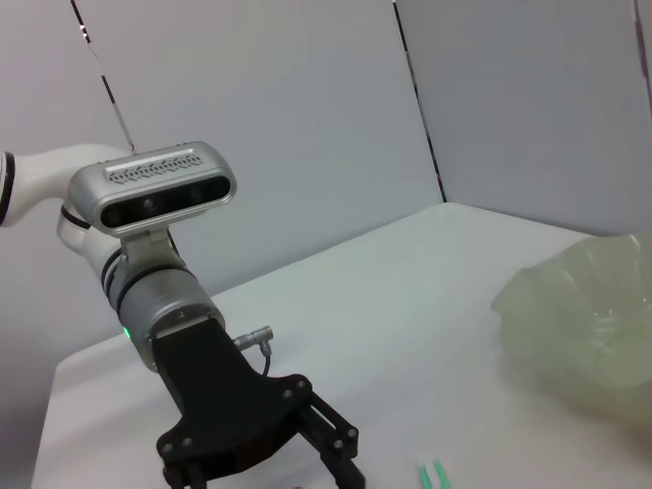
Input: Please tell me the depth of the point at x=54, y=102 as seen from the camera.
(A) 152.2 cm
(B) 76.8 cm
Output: B
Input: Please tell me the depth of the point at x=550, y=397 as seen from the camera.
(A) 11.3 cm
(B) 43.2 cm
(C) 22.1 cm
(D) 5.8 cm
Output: B
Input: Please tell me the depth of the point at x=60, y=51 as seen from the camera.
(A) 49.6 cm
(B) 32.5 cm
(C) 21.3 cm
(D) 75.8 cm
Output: D
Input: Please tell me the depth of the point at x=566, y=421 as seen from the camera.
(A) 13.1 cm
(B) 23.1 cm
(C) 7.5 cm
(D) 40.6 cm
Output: D
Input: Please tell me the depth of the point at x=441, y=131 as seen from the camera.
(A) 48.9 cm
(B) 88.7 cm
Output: B
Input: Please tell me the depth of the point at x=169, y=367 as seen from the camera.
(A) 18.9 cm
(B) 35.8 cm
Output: B
